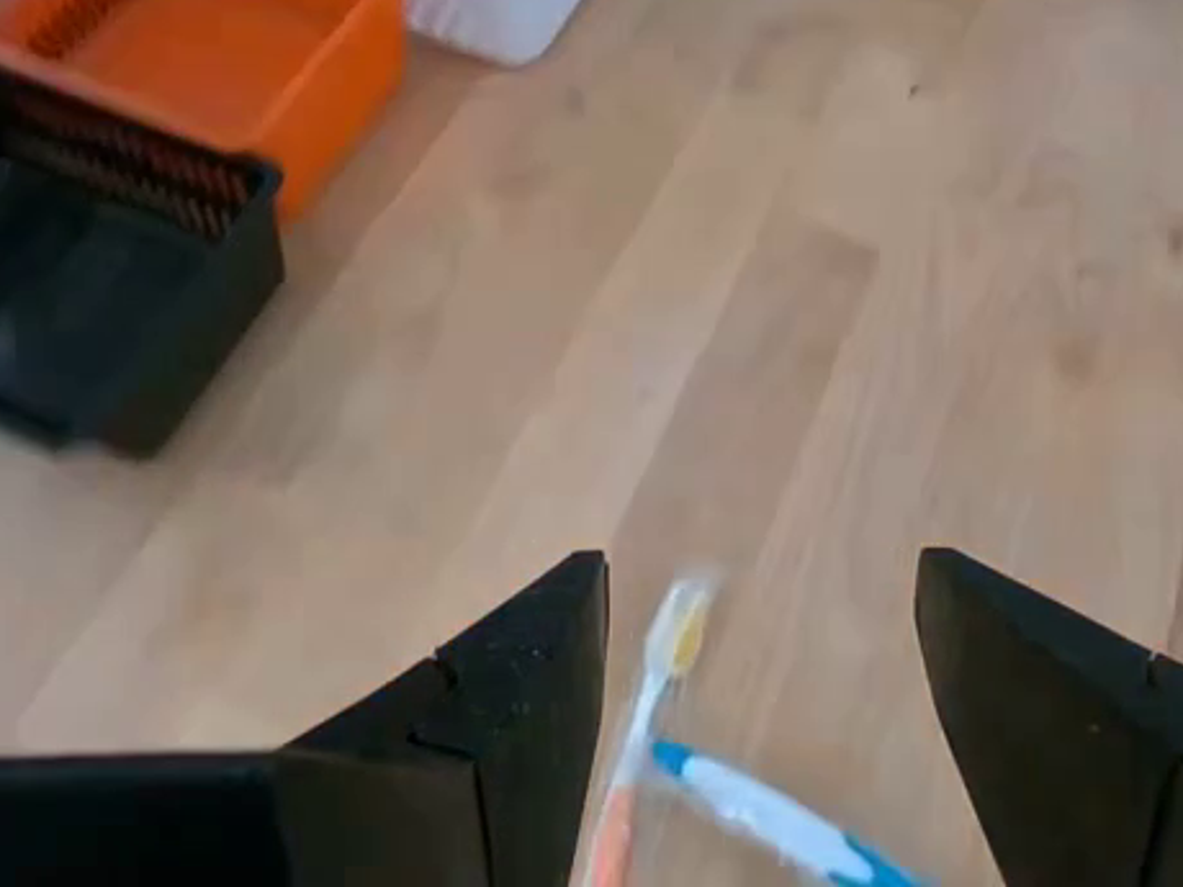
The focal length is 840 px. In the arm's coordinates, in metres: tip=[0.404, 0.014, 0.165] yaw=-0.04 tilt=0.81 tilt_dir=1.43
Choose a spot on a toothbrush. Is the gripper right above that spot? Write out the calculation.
Toothbrush: at (752, 808)
Where the gripper would land: (660, 730)
Error right in the image ~ 0.026 m
Error up in the image ~ -0.023 m
Image right, in the arm's axes = (cos(yaw), sin(yaw)) = (cos(-0.04), sin(-0.04)) = (0.999, -0.040)
Image up, in the arm's axes = (-sin(yaw), cos(yaw)) = (0.040, 0.999)
Move = error right * image right + error up * image up = 0.026 * (0.999, -0.040) + (-0.023) * (0.040, 0.999) = (0.025, -0.024) m
Goal = tip + move = (0.404, 0.014) + (0.025, -0.024) = (0.429, -0.010) m
Distance to move = sqrt(0.025**2 + (-0.024)**2) = 0.035 m
Lined up (within 0.02 m)? 0.035 >= 0.02, so no
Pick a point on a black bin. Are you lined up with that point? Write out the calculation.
Black bin: at (65, 240)
Where the gripper would land: (660, 730)
Error right in the image ~ -0.231 m
Error up in the image ~ 0.174 m
Image right, in the arm's axes = (cos(yaw), sin(yaw)) = (cos(-0.04), sin(-0.04)) = (0.999, -0.040)
Image up, in the arm's axes = (-sin(yaw), cos(yaw)) = (0.040, 0.999)
Move = error right * image right + error up * image up = -0.231 * (0.999, -0.040) + 0.174 * (0.040, 0.999) = (-0.224, 0.183) m
Goal = tip + move = (0.404, 0.014) + (-0.224, 0.183) = (0.180, 0.197) m
Distance to move = sqrt((-0.224)**2 + 0.183**2) = 0.289 m
Lined up (within 0.02 m)? 0.289 >= 0.02, so no
